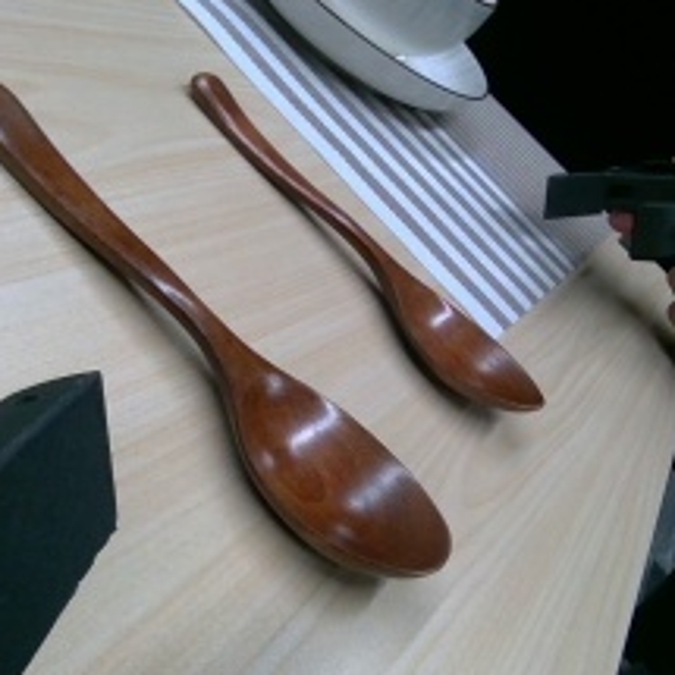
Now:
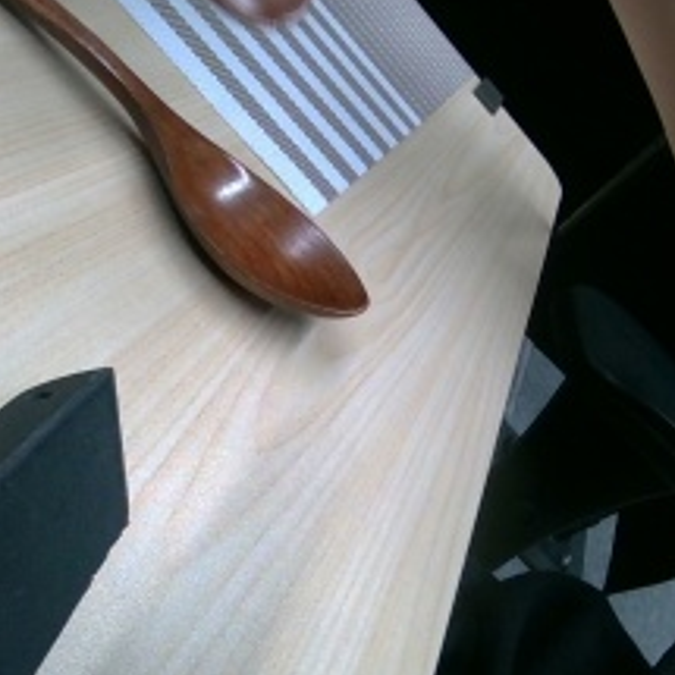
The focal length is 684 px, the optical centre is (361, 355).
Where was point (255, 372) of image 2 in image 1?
[459, 448]
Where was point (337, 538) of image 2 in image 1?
[527, 578]
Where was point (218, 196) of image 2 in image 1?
[431, 321]
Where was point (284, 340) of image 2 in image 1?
[479, 429]
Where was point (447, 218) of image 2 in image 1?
[601, 345]
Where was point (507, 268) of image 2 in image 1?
[657, 389]
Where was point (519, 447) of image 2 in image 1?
out of view
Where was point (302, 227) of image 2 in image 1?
[490, 345]
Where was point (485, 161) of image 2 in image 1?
[632, 299]
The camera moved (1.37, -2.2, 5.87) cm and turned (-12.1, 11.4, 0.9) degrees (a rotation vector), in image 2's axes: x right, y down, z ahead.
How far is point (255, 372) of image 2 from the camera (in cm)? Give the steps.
Same point in image 1: (459, 448)
Lens distortion: small
Without the rotation = (459, 448) rotated by (12.1, -11.4, -0.9) degrees = (322, 302)
Shift in y = 302 − 372 = -70 px
Pixels from centre = 302 − 355 = -53 px
Depth = (focal length × move down − pixels from centre × move ahead) / shift = (684 × (-2.2) − (-53) × 5.87) / (-70) = (-1504.8 − (-311.11)) / (-70) = -1193.69 / (-70) = 17.1 cm
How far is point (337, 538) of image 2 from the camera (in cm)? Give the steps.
Same point in image 1: (527, 578)
Lens distortion: small
Without the rotation = (527, 578) rotated by (12.1, -11.4, -0.9) degrees = (385, 421)
Shift in y = 421 − 538 = -117 px
Pixels from centre = 421 − 355 = 66 px
Depth = (focal length × move down − pixels from centre × move ahead) / shift = (684 × (-2.2) − 66 × 5.87) / (-117) = (-1504.8 − 387.42) / (-117) = -1892.22 / (-117) = 16.2 cm
